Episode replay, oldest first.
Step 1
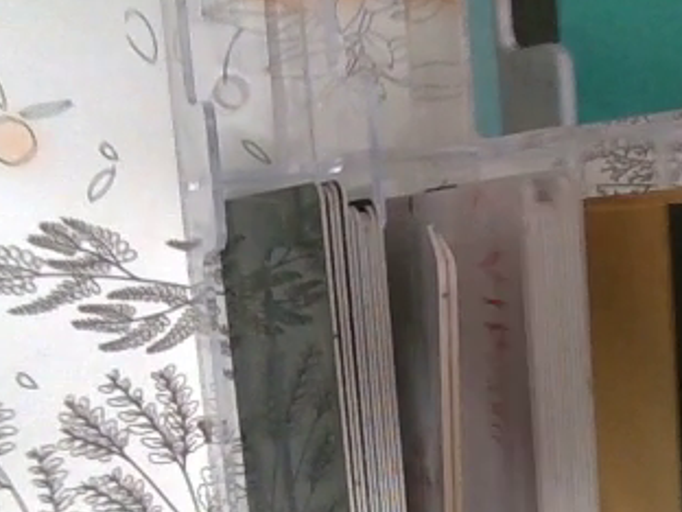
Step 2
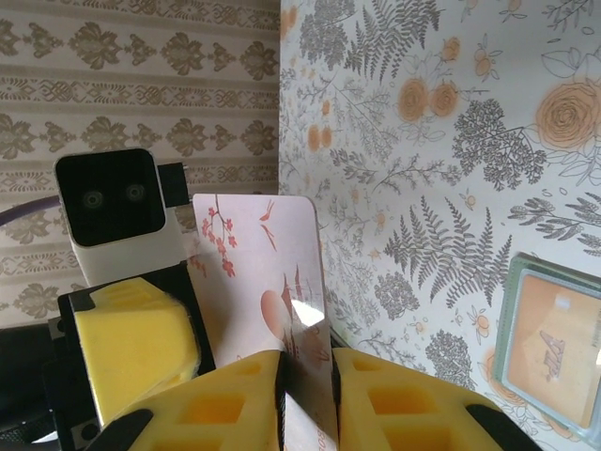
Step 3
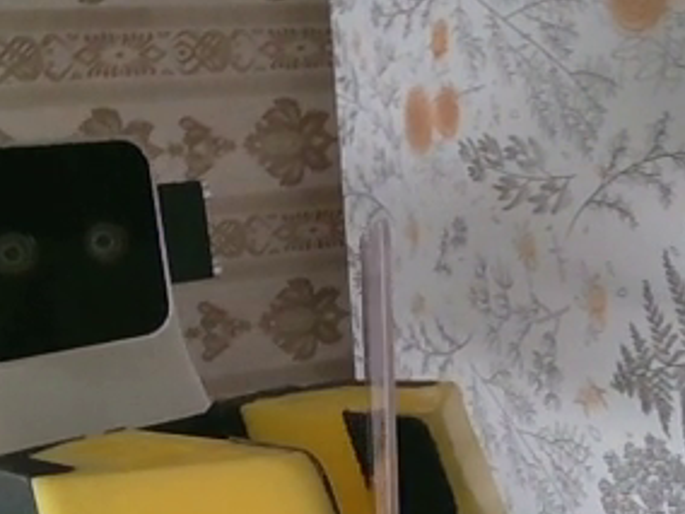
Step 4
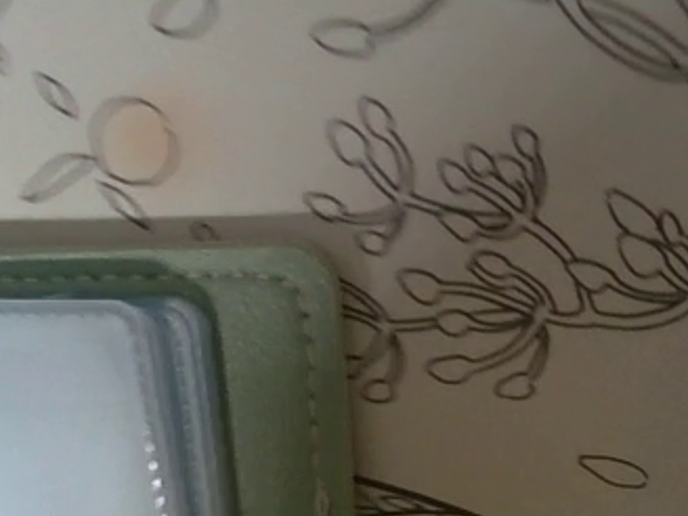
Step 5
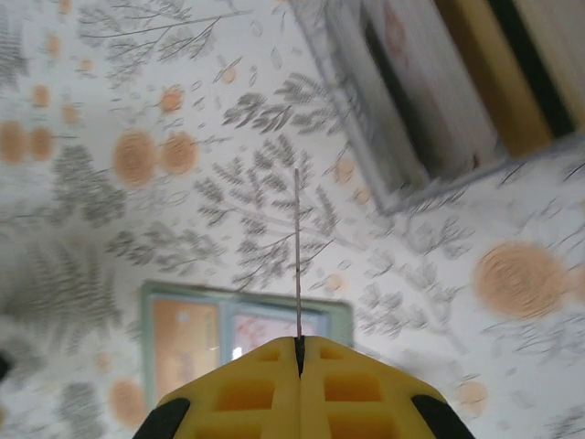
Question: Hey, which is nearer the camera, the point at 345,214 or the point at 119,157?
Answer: The point at 345,214.

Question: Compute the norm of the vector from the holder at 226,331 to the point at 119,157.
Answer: 15.5 cm.

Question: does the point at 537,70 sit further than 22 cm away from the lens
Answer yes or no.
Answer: No.

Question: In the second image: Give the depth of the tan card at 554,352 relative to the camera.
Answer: 24.3 cm.

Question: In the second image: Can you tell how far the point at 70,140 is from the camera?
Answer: 59.6 cm.

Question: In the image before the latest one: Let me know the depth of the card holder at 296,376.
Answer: 8.6 cm.

